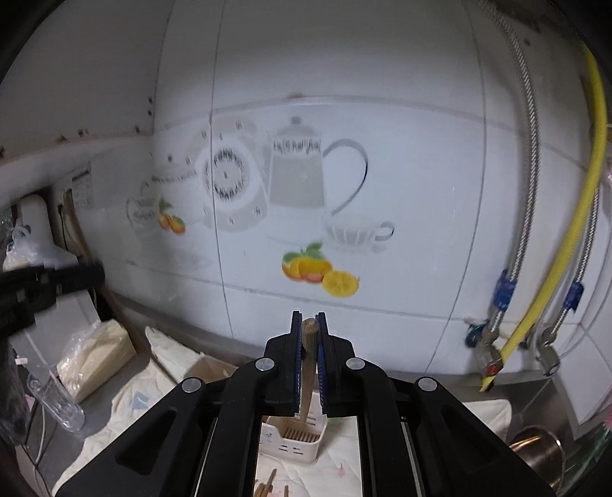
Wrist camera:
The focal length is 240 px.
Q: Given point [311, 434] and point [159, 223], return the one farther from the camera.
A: point [159, 223]
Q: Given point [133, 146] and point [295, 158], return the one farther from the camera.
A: point [133, 146]
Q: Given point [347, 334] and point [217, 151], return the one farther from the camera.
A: point [347, 334]
